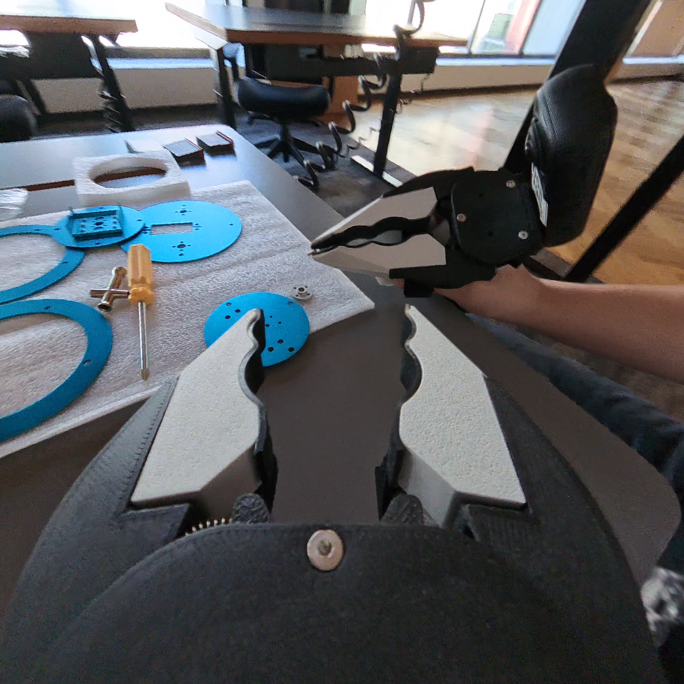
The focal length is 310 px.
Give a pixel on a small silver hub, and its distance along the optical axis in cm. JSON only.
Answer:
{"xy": [300, 291], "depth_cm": 27.2}

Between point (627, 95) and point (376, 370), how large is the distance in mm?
7713

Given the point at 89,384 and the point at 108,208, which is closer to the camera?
the point at 89,384

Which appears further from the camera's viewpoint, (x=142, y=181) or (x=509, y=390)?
(x=142, y=181)

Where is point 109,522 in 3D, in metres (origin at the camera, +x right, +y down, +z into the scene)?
(-0.044, 0.034, 0.057)

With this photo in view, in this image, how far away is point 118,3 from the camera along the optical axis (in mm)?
2191

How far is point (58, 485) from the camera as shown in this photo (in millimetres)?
159

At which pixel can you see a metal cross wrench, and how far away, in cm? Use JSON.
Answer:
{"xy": [110, 288], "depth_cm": 24.0}

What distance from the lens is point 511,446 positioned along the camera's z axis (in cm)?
7.2

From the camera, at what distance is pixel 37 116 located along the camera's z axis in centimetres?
121.5

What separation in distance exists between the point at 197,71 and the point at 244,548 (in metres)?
3.523

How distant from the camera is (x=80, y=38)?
0.842m

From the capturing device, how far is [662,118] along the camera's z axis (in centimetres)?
415.7

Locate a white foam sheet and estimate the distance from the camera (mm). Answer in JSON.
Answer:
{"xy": [246, 283], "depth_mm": 274}

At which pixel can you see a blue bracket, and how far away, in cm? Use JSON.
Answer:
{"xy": [96, 223], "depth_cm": 30.1}

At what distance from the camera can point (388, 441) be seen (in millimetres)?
196

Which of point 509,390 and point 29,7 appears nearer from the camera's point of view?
point 509,390

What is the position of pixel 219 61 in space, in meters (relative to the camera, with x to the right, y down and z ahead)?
(-0.503, -1.149, 1.218)

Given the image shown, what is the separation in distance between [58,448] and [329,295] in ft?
0.683

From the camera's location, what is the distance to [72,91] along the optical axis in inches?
83.36

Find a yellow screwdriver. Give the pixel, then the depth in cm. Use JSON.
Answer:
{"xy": [140, 272], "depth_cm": 24.5}

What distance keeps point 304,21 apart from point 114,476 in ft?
6.033

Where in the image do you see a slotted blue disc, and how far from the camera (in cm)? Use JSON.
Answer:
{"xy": [191, 231], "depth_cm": 31.8}
